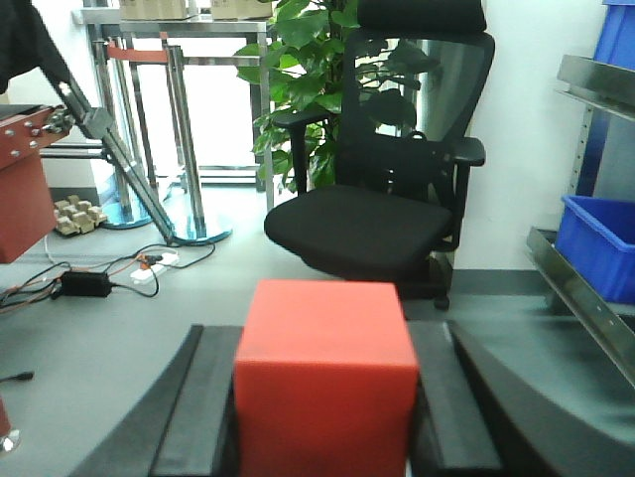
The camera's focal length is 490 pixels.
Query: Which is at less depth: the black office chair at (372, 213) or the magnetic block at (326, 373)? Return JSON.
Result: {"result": "magnetic block"}
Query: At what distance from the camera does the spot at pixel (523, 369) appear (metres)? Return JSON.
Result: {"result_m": 1.52}
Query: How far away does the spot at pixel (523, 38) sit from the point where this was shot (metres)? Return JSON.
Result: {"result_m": 1.52}
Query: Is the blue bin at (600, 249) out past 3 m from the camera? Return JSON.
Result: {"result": false}
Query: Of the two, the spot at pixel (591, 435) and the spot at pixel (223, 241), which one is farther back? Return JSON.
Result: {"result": "spot at pixel (223, 241)"}
